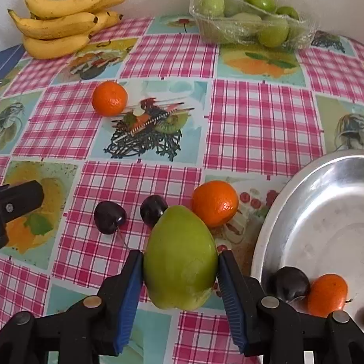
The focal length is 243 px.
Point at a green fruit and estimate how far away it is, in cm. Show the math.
Pixel: (180, 258)
Edge pixels: (144, 258), (217, 258)
Span in pixels = 217 - 144 = 73 px
True span ≈ 3.4 cm
Distance = focal length · true span / span in pixels = 243 · 3.4 / 73 = 11.3 cm
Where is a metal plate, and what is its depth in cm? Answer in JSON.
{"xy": [351, 190], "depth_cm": 18.8}
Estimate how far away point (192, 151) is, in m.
0.23
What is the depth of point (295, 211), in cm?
18.0
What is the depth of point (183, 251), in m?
0.11
